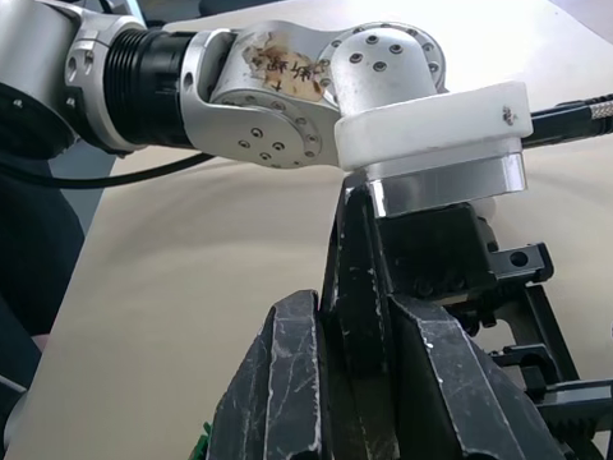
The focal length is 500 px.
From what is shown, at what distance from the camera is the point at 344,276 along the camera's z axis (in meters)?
0.087

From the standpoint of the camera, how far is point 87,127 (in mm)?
252

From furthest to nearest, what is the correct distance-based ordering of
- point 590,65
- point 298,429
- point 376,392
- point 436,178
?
point 590,65 → point 436,178 → point 376,392 → point 298,429

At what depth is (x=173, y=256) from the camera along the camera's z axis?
28.7 centimetres

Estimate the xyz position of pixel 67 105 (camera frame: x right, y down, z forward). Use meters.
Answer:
(-0.115, -0.060, 0.246)

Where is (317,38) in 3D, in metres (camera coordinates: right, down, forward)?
(0.005, -0.085, 0.227)

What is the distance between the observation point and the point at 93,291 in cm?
27.6

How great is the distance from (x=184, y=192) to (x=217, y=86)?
0.380 feet

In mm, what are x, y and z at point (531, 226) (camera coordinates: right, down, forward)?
(112, -2, 245)

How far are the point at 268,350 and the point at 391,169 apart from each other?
2.20 inches

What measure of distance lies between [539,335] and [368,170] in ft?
0.261

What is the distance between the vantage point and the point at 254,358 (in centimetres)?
7.2

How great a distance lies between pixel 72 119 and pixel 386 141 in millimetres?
194

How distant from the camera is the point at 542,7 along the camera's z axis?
448mm

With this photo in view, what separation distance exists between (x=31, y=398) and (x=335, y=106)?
0.631 ft

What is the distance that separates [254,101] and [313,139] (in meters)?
0.031

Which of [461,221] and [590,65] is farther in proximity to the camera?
[590,65]

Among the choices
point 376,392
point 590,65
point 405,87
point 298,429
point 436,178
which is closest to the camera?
point 298,429

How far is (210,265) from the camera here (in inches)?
10.84

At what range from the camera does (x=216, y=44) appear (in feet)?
0.768

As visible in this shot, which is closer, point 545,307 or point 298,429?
point 298,429

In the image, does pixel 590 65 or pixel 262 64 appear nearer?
pixel 262 64

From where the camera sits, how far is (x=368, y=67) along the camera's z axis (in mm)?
203
